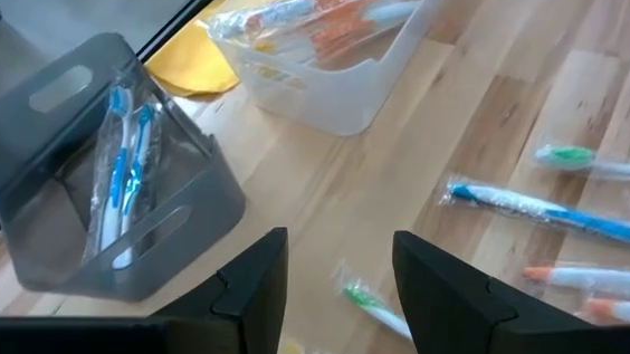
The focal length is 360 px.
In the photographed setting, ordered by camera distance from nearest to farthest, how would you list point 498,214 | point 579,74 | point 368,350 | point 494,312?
point 494,312 → point 368,350 → point 498,214 → point 579,74

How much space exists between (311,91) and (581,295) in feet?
0.712

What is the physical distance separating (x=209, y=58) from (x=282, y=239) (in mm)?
332

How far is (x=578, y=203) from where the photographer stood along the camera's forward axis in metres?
0.246

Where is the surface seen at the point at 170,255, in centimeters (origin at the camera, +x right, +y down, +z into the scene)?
(-10.2, 5.5, 25.0)

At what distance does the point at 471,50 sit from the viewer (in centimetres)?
33.2

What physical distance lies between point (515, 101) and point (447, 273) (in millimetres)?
270

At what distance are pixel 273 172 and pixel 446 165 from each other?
0.137 m

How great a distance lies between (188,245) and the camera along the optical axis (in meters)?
0.256

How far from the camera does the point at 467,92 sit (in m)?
0.309

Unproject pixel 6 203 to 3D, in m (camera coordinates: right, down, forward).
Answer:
(-0.269, 0.023, 0.306)

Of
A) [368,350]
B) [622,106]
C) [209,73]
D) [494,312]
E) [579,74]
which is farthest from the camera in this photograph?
[209,73]

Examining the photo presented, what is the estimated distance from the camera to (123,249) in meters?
0.211

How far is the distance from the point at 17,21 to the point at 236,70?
285.0 centimetres

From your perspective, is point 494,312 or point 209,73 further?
point 209,73

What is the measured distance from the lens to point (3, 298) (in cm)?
28.2

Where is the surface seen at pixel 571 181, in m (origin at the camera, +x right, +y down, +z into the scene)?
(0.179, 0.003, 0.254)

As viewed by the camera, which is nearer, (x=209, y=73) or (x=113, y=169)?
(x=113, y=169)

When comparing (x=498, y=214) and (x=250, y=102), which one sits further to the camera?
(x=250, y=102)

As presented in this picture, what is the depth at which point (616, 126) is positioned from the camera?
0.269m

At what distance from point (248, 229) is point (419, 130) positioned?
15.9cm

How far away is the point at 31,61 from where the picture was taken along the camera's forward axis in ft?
6.606

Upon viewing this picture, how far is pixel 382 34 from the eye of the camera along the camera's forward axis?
35.1 cm
